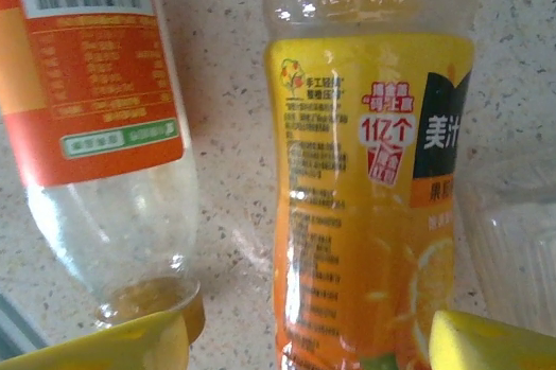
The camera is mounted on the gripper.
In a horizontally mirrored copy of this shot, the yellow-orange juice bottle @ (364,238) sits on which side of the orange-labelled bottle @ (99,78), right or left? Left.
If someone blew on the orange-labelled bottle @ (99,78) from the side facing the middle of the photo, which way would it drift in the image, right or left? Left.
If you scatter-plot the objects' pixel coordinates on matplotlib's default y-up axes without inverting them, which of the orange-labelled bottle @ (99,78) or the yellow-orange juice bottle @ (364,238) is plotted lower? The orange-labelled bottle.
